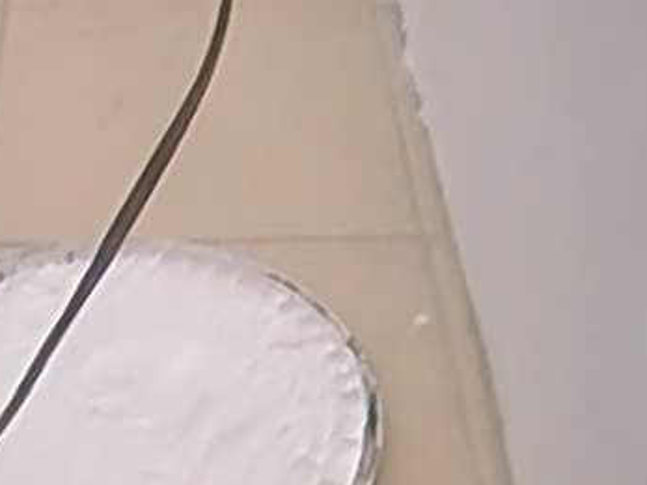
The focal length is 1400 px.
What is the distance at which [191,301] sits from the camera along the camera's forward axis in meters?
0.934

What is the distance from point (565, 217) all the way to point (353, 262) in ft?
0.547

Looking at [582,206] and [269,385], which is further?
[582,206]

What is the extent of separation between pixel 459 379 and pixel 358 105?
341mm

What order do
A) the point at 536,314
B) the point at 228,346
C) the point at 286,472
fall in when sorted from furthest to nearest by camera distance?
the point at 536,314, the point at 228,346, the point at 286,472

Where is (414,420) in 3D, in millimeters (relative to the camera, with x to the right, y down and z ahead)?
(61, 119, 930)

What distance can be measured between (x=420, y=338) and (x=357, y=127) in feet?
0.873

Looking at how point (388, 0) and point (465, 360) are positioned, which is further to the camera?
point (388, 0)

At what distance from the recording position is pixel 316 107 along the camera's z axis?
1.178 meters

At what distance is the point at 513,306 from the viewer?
1.164m

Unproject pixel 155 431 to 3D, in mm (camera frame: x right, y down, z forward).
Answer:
(-98, 111, 822)

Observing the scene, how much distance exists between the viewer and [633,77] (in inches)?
33.60

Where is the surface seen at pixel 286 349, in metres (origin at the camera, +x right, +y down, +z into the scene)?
(-0.024, 0.069, 0.898)

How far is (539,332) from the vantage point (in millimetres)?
1161

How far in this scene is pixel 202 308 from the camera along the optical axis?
92.9cm

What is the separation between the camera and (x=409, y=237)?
1.013m

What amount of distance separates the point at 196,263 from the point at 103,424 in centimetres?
14.5

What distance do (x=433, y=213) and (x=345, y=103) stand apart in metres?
0.176

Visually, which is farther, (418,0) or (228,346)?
(418,0)

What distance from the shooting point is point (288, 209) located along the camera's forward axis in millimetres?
1106

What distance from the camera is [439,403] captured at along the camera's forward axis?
0.910m

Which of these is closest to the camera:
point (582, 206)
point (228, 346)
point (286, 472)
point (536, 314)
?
point (286, 472)

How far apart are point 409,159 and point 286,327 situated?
24.3 centimetres
